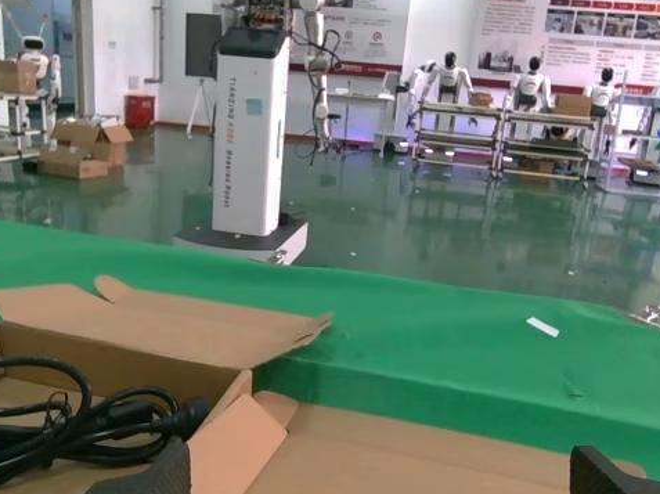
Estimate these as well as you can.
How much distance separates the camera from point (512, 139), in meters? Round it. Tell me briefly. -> The range from the camera to point (512, 139) is 5.78 m.
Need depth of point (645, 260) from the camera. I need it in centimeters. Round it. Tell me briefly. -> The distance between the lens and point (645, 260) is 358 cm.
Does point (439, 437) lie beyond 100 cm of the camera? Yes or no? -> No.
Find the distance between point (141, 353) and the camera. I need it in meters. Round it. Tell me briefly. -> From the viewpoint of this photo, point (141, 353) is 0.46 m away.
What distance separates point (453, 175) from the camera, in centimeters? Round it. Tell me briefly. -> From where the picture was taken, point (453, 175) is about 574 cm away.
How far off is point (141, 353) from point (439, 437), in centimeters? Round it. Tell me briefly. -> In the real scene, point (439, 437) and point (141, 353) are separated by 26 cm, point to point.
